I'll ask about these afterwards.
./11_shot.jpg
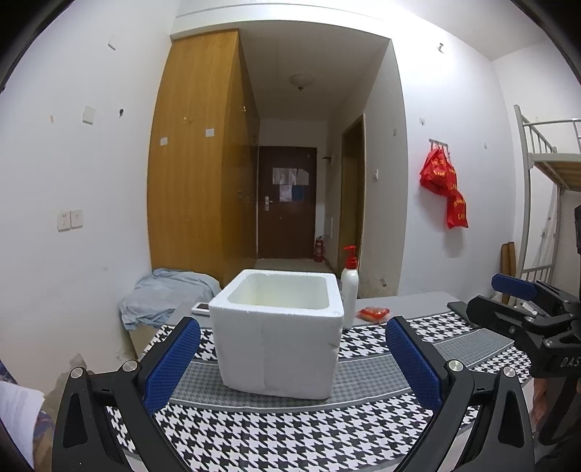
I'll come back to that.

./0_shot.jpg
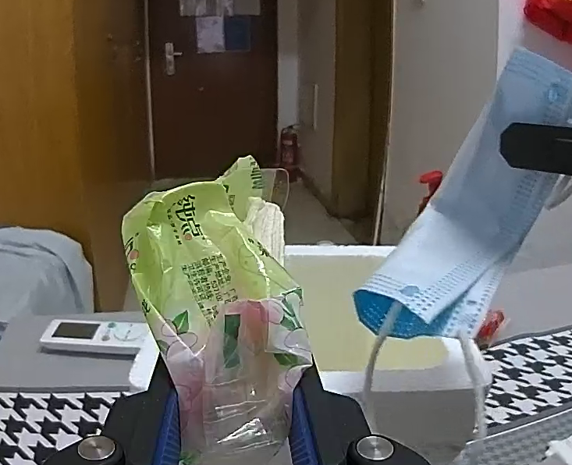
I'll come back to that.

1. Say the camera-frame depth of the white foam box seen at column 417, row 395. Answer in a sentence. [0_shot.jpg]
The depth is 0.21 meters.
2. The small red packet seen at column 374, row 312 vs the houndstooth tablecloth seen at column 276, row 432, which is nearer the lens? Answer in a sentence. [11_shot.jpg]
It looks like the houndstooth tablecloth is nearer.
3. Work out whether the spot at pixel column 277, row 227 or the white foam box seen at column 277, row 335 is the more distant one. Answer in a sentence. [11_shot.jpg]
The spot at pixel column 277, row 227 is further away.
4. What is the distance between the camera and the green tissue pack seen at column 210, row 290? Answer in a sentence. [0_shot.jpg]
It's 0.11 meters away.
